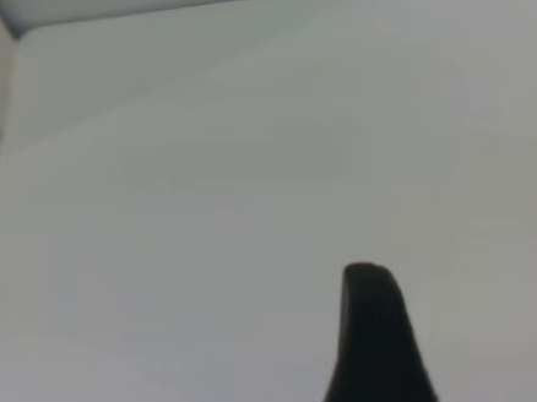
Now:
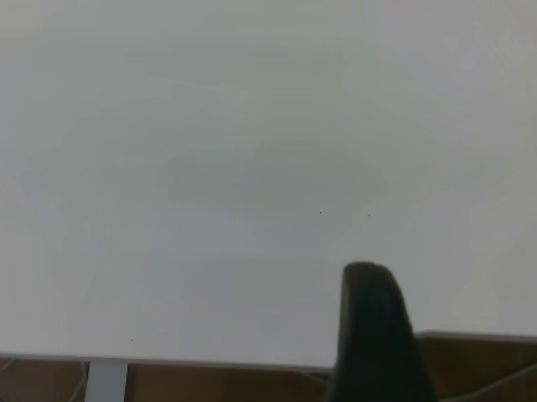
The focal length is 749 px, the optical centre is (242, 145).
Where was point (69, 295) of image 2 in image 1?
out of view
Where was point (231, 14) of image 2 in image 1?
[310, 288]
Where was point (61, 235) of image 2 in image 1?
out of view
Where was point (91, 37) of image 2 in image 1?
[200, 326]
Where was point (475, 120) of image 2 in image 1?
[534, 367]
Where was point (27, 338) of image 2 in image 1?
out of view
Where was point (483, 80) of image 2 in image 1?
[535, 326]
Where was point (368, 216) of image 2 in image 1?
out of view
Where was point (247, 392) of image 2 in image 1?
out of view
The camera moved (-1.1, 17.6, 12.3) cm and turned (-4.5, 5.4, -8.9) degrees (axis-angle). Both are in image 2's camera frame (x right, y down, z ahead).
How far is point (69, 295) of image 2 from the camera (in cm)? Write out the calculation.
Same point in image 1: out of view, so can't triangulate
Estimated depth ≈ 46.6 cm
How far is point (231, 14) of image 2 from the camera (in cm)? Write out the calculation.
Same point in image 1: (310, 288)
Lens distortion: small
With the camera's turn undone = (310, 288) rotated by (4.5, -5.4, 8.9) degrees = (221, 231)
Disparity in y = 231 − 14 = 217 px
Pixels from centre = 231 − 145 = 86 px
Depth = (focal length × move down − pixels from centre × move ahead) / disparity = (749 × 17.6 − 86 × 12.3) / 217 = (13182.4 − 1057.8) / 217 = 12124.6 / 217 = 55.9 cm
